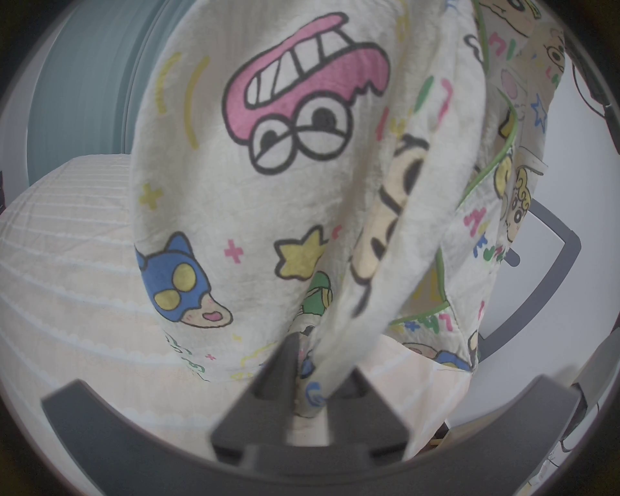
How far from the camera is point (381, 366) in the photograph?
0.794 ft

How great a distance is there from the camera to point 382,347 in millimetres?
276

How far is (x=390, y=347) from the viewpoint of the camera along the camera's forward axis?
28.1cm

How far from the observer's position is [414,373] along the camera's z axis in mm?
242

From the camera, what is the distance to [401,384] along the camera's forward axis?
0.219 meters

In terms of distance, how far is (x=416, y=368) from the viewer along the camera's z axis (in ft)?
0.824
